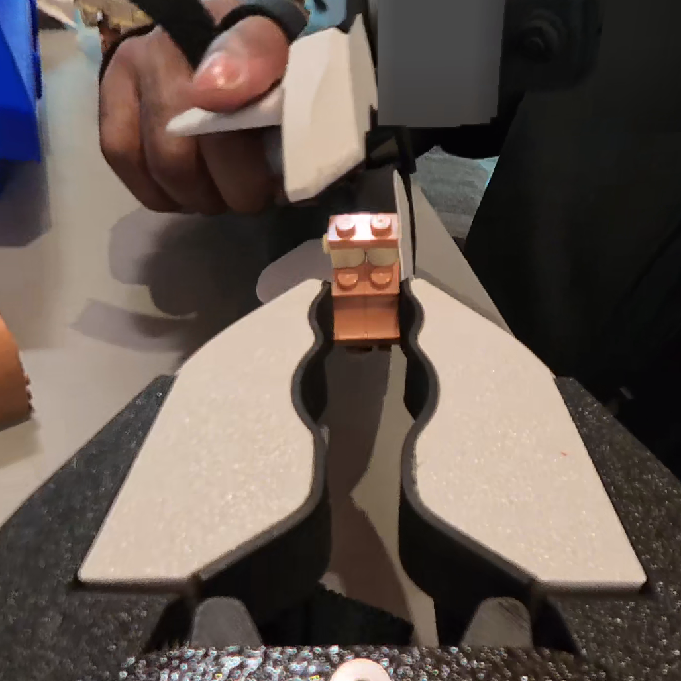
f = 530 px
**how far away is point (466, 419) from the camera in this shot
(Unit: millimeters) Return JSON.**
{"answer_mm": 84}

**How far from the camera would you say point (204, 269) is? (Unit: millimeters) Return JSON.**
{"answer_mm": 263}

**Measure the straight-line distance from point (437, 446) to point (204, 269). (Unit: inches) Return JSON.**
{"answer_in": 8.1}

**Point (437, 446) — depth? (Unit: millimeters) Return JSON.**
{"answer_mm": 80}

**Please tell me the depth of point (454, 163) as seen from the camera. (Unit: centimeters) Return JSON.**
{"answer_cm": 238.1}

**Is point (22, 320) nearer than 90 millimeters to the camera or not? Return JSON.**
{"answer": false}

